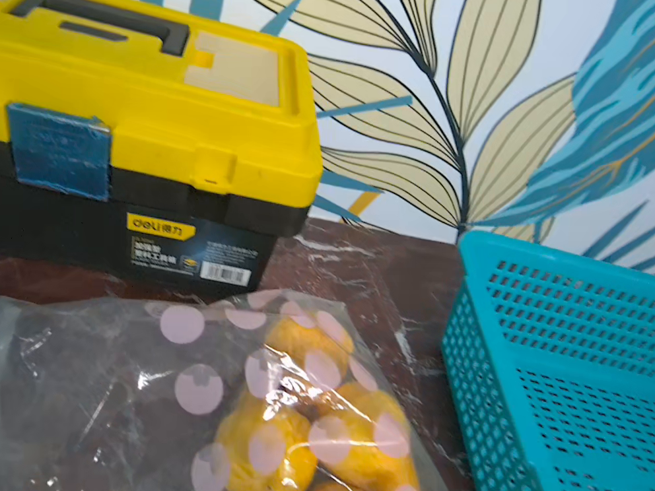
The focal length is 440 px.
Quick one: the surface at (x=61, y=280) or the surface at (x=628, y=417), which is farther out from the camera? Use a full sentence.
When the surface at (x=628, y=417) and the surface at (x=61, y=280) are compared by camera distance, the farther is the surface at (x=628, y=417).
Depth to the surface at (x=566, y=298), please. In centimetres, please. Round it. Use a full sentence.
Along the camera's viewing axis, the surface at (x=566, y=298) is 47 cm out.
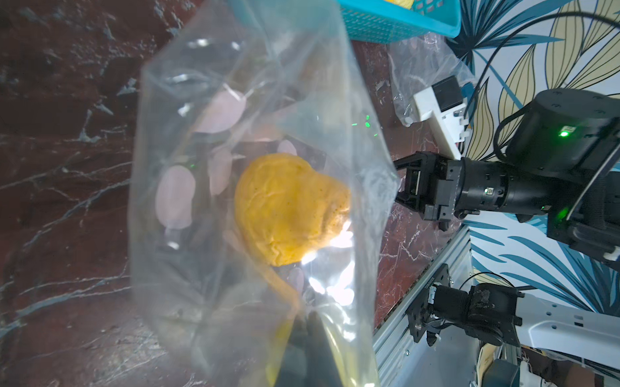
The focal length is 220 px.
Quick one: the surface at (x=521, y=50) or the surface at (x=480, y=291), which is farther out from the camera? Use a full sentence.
When the surface at (x=480, y=291) and the surface at (x=521, y=50) are compared by camera distance, the farther is the surface at (x=521, y=50).
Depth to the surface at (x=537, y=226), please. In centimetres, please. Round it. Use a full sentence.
Along the camera's viewing axis, the surface at (x=537, y=226) is 58 cm out.
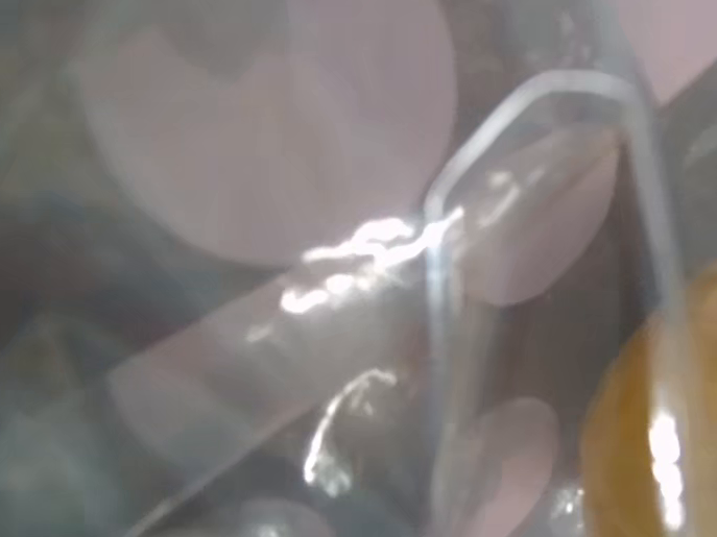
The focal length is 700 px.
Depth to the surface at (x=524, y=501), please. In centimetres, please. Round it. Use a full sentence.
Along the camera's viewing axis, the surface at (x=524, y=501) is 11 cm out.
